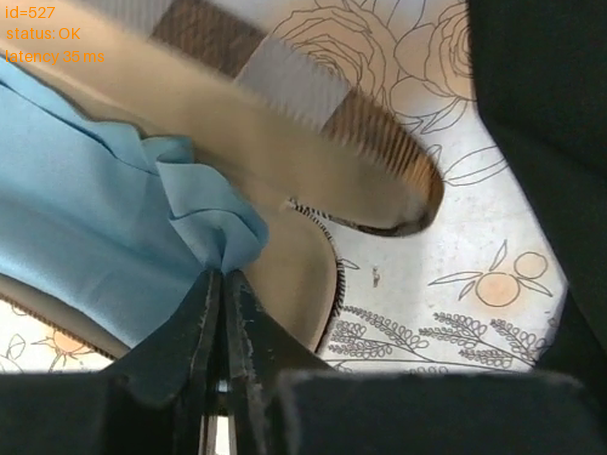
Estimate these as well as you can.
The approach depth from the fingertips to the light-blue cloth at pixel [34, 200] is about 2 centimetres.
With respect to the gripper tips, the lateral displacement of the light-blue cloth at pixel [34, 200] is 5 centimetres to the left.
